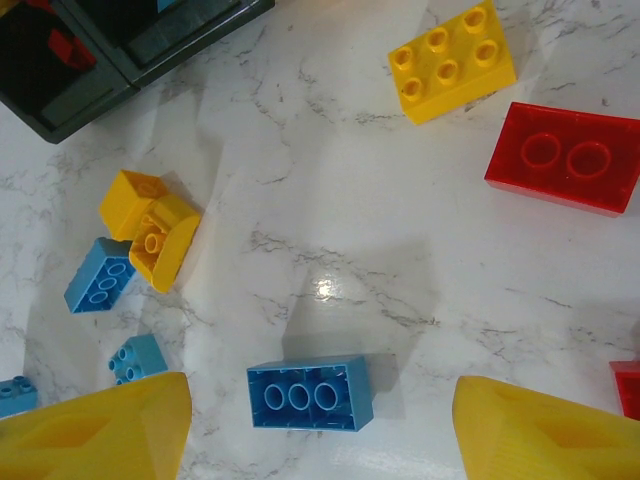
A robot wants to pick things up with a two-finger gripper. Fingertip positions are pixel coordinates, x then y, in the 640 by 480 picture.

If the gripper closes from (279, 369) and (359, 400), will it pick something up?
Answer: No

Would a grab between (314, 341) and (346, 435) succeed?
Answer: Yes

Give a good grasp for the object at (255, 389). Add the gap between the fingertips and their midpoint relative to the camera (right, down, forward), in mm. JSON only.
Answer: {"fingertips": [[309, 337], [324, 440]], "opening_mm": 54, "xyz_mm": [-2, 78, 212]}

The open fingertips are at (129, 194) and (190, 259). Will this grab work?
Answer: Yes

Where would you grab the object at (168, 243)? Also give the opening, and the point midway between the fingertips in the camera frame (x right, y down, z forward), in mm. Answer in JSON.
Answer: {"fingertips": [[161, 303], [205, 202]], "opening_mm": 82, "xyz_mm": [-95, 8, 273]}

